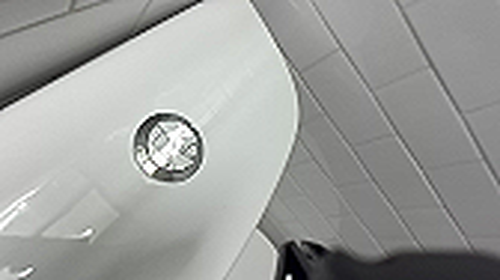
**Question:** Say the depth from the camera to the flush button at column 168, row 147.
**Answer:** 8.5 inches

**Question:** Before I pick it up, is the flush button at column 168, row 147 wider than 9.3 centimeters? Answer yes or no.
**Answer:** No

